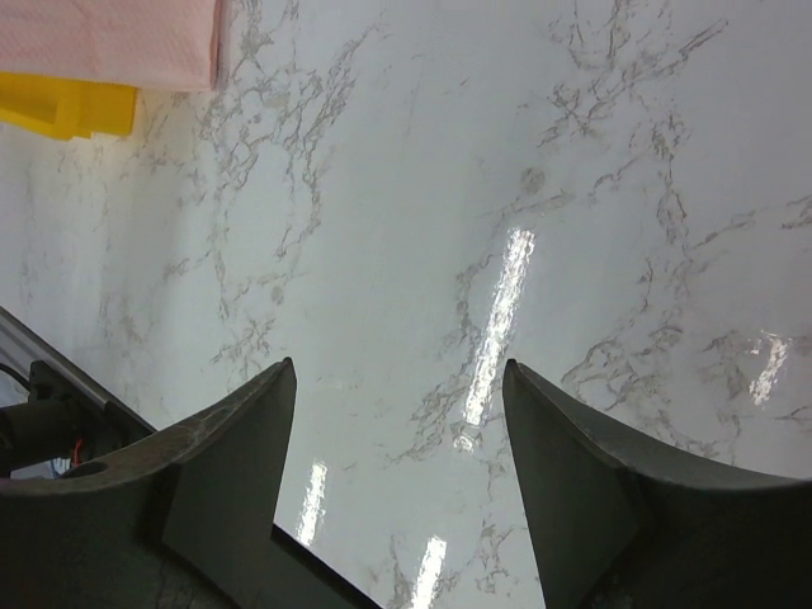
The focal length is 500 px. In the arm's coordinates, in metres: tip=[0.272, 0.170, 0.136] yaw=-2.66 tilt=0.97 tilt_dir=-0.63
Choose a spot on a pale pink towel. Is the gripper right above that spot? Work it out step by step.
Pale pink towel: pixel (142, 43)
Where the gripper would land: (531, 337)
Error right in the picture ≈ -0.276 m
Error up in the picture ≈ 0.208 m
Picture right, in the arm's axes = (cos(yaw), sin(yaw)) = (cos(-2.66), sin(-2.66)) = (-0.886, -0.463)
Picture up, in the arm's axes = (-sin(yaw), cos(yaw)) = (0.463, -0.886)
Move = error right × picture right + error up × picture up = -0.276 × (-0.886, -0.463) + 0.208 × (0.463, -0.886) = (0.341, -0.056) m
New position = tip + move = (0.272, 0.170) + (0.341, -0.056) = (0.613, 0.114) m
Distance to move = √(0.341² + (-0.056)²) = 0.346 m
Lined up (within 0.02 m)? 0.346 ≥ 0.02, so no
